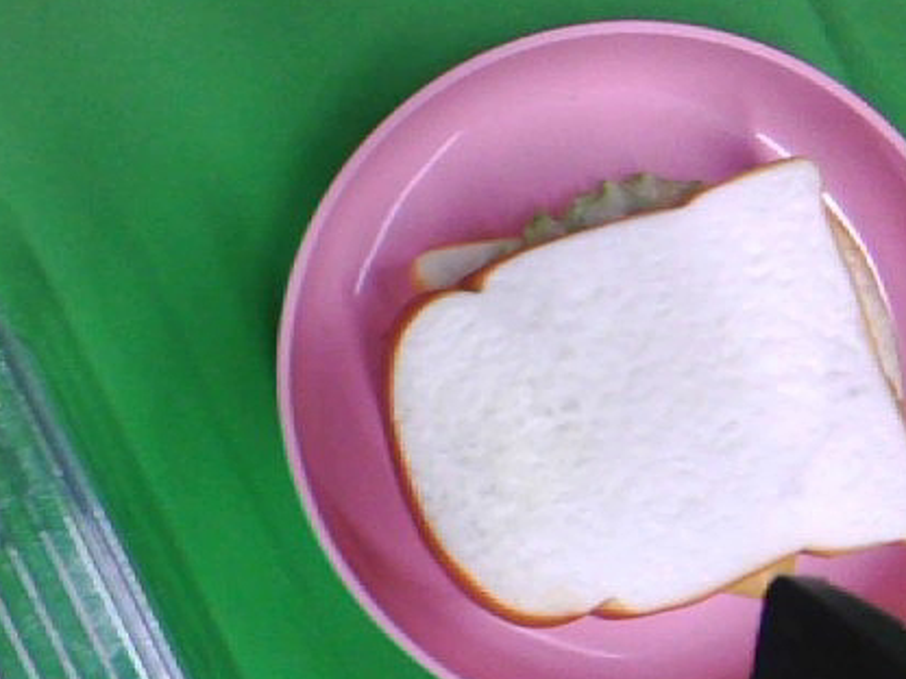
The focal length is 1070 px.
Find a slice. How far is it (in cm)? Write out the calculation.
Position in the image: (641, 379)
Endpoints: (414, 505), (873, 345)
Span in the image = sqrt((873 - 414)**2 + (505 - 345)**2) = 486 px
Real span ~ 13.6 cm
Depth = focal length * real span / span in the image = 1070 * 13.6 / 486 = 29.9 cm
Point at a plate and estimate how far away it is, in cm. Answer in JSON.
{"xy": [558, 109], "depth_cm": 32.9}
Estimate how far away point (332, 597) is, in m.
0.342
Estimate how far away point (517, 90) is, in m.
0.322
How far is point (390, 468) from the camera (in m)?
0.331
